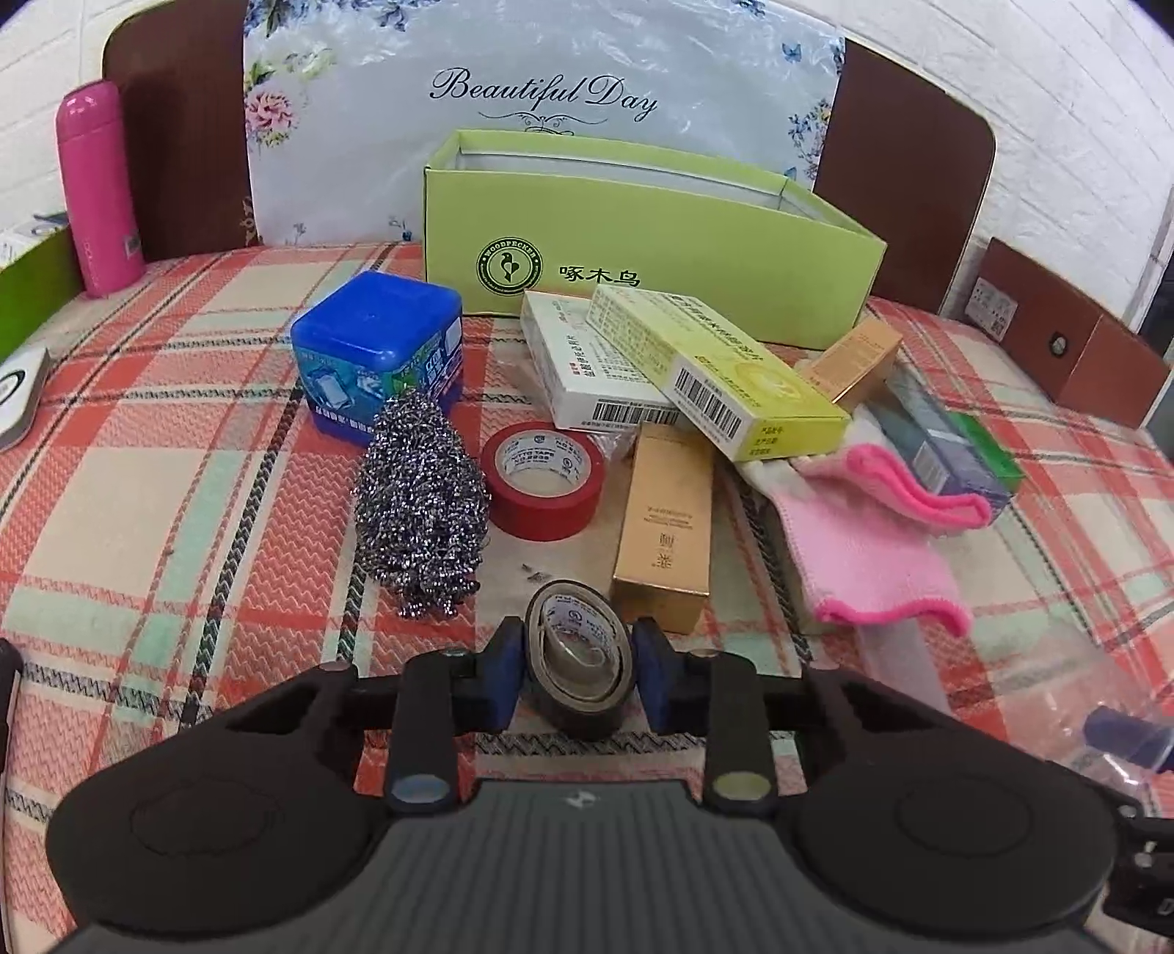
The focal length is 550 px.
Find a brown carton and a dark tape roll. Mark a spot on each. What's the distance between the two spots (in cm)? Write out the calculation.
Brown carton: pixel (662, 561), depth ≈ 16.9 cm
Dark tape roll: pixel (580, 674), depth ≈ 13.6 cm
Difference in the image plane ≈ 3.6 cm
Depth difference = 16.9 − 13.6 = 3.3 cm
Distance = √(difference in the image plane² + depth difference²) = √(3.6² + 3.3²) = 4.9 cm
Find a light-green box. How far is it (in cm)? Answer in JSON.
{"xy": [519, 210], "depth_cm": 25.5}
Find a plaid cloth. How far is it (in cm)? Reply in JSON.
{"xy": [177, 534], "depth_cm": 17.1}
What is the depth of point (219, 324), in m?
0.273
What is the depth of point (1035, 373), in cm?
40.5
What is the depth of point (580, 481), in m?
0.200
